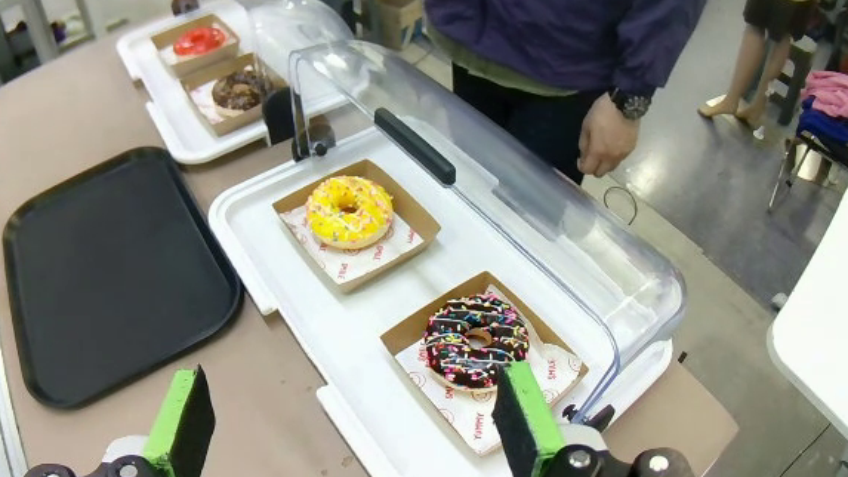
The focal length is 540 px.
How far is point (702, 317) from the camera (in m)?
1.32
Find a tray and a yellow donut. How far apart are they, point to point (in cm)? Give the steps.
Tray: pixel (122, 277), depth ~ 58.4 cm
Yellow donut: pixel (348, 211), depth ~ 59.7 cm
Gap in the image plane ~ 27.9 cm
Depth gap = 59.7 - 58.4 = 1.3 cm
Distance = sqrt(gap in the image plane**2 + depth gap**2) = sqrt(27.9**2 + 1.3**2) = 27.9 cm
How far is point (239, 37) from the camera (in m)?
0.89
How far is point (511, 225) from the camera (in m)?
0.45
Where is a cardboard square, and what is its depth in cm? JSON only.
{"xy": [407, 208], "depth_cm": 59.7}
